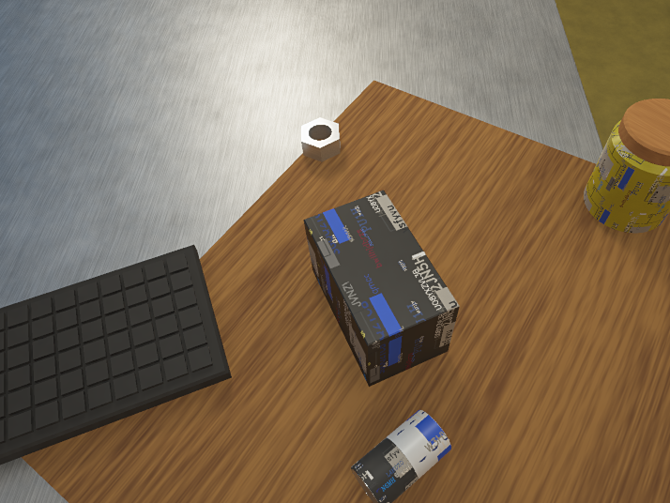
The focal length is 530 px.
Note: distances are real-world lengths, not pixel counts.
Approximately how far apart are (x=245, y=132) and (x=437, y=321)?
325mm

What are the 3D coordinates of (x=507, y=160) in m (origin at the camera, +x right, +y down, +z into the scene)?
(0.173, -0.092, 0.529)

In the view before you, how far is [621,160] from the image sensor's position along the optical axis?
41.8 centimetres

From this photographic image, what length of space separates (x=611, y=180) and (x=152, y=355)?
0.396 m

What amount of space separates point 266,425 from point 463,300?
0.186m

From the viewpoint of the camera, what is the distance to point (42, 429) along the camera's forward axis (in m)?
0.390

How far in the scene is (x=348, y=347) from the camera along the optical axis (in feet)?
1.394

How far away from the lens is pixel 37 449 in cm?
39.2

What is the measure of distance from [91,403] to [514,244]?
1.201 feet

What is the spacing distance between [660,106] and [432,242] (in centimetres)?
21.1

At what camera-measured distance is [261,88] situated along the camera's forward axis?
619 mm

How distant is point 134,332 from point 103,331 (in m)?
0.027

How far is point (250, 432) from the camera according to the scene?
392mm

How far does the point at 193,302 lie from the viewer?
43.8 cm

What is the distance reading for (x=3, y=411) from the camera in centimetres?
39.6

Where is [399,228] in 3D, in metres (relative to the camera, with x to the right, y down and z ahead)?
(0.048, -0.017, 0.396)

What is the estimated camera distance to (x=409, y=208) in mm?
501

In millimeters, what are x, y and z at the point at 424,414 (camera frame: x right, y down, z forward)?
(61, 110, 361)
